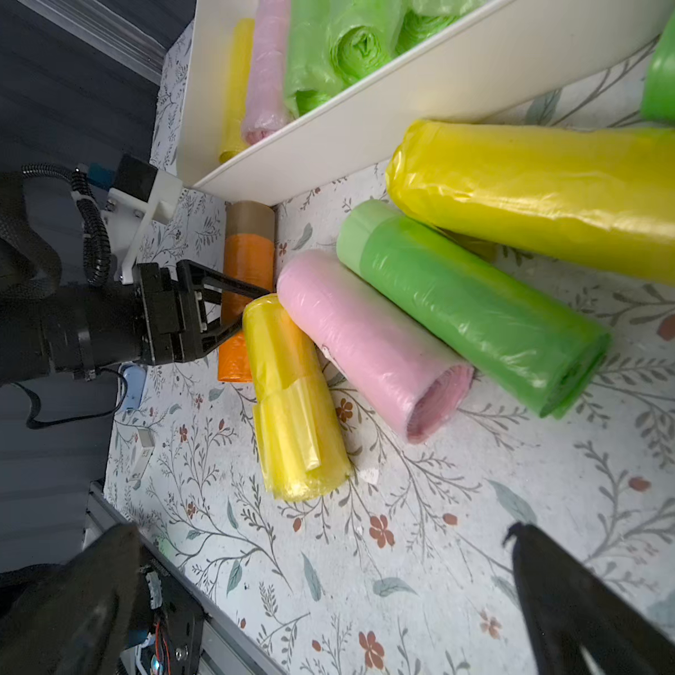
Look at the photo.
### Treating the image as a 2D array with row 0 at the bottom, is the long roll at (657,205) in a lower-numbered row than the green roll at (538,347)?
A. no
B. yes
A.

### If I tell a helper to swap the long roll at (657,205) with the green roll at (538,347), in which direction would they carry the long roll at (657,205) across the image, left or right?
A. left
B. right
A.

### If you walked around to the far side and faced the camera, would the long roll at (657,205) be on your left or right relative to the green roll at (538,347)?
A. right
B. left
B.

